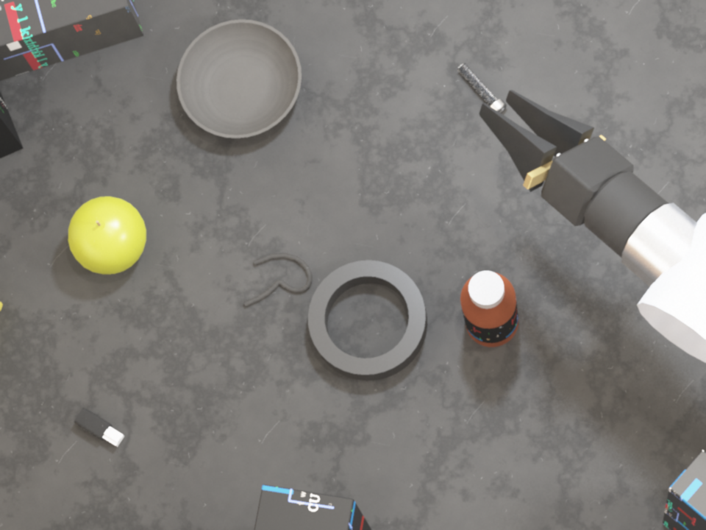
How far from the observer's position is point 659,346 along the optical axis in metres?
1.980

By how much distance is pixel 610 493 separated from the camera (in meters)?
1.948

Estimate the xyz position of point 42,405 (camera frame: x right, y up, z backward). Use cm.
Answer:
(-28.3, -12.8, -202.4)

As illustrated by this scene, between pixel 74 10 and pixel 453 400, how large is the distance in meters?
0.500

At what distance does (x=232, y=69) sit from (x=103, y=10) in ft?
0.442

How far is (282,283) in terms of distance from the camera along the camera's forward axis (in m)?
2.027

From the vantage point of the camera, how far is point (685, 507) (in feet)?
5.851

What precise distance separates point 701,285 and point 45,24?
69.1 centimetres

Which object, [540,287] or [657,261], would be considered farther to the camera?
[540,287]

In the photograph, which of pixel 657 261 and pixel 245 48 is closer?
pixel 657 261

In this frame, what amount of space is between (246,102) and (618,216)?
46.5 cm

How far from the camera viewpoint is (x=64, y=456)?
2009 mm

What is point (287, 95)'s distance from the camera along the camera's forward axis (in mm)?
2067

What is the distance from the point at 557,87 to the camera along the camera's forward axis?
6.746 feet

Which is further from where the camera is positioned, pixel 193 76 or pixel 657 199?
pixel 193 76

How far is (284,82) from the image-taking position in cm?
207.6

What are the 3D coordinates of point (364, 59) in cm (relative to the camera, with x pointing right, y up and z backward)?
(1.1, 19.2, -208.4)
